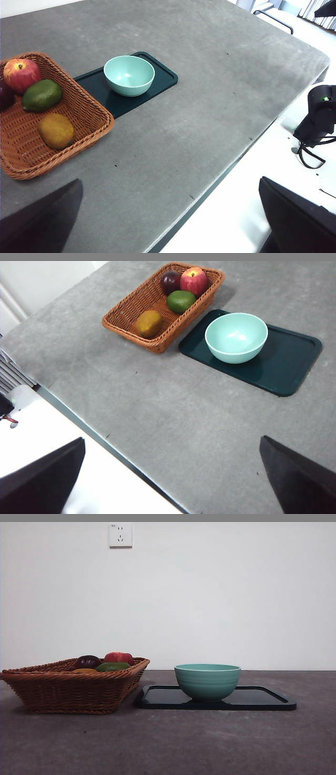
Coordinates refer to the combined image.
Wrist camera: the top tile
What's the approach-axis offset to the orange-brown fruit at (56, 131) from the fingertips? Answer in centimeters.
29.5 cm

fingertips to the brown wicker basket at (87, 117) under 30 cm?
No

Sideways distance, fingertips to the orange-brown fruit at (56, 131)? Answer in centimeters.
20.7 cm left

